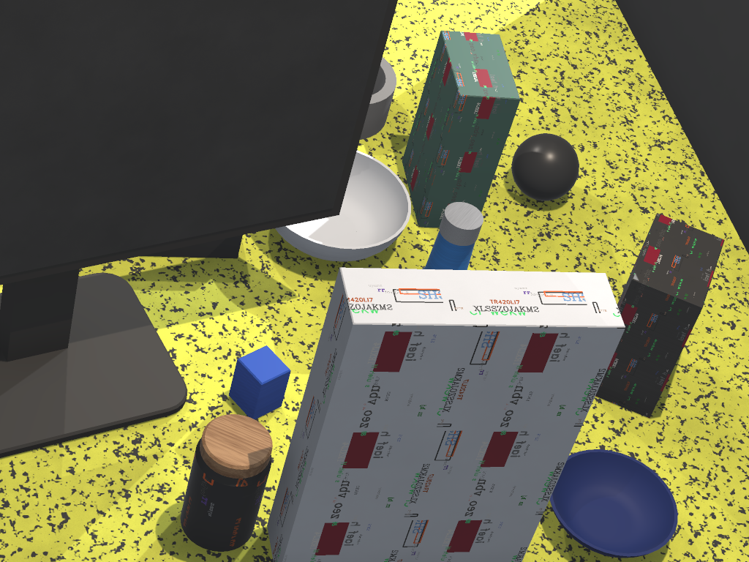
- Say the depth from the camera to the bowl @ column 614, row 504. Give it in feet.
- 5.4 feet
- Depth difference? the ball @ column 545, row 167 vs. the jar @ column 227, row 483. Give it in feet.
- 1.3 feet
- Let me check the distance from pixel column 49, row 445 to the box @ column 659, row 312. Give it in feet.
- 1.8 feet
